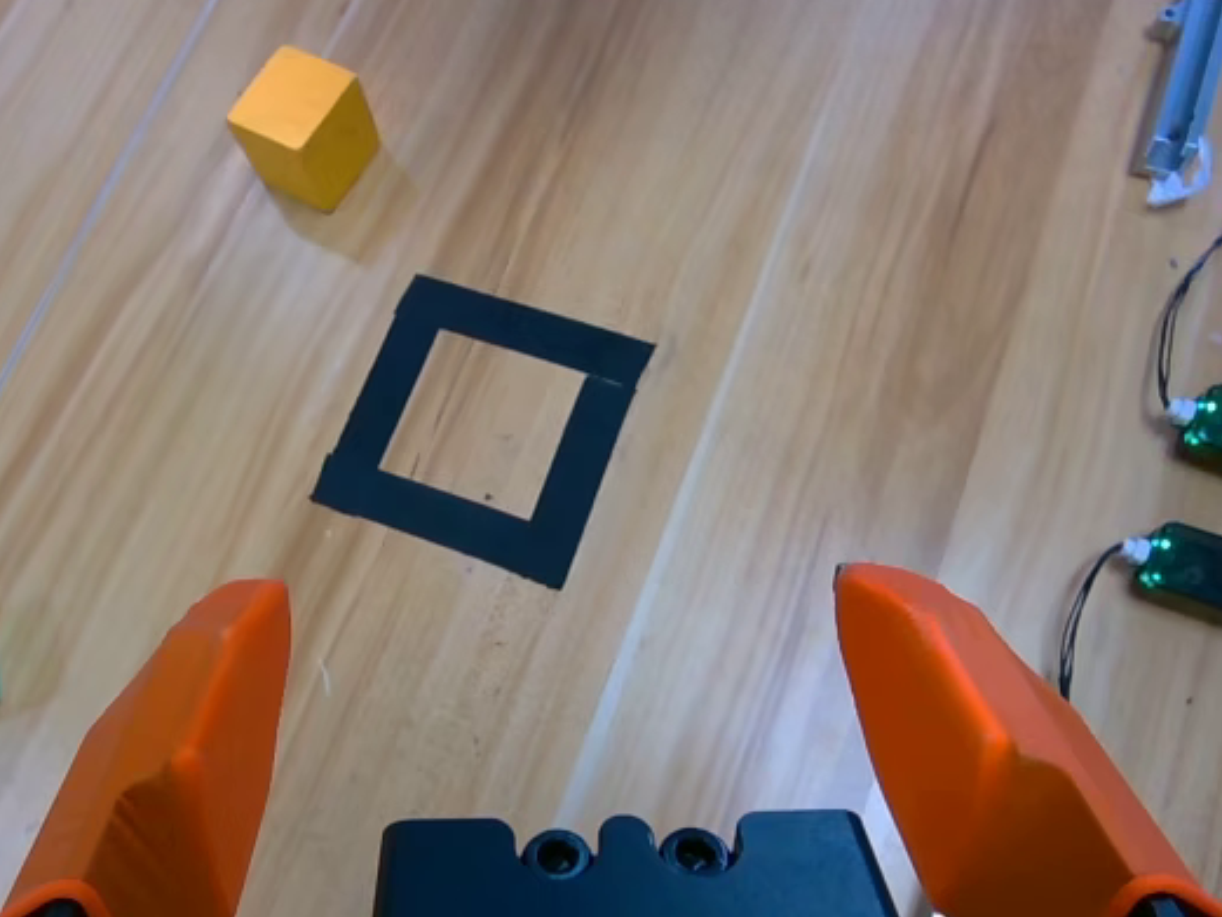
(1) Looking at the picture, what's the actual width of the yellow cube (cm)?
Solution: 5.3 cm.
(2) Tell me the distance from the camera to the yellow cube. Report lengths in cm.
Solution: 35.3 cm.
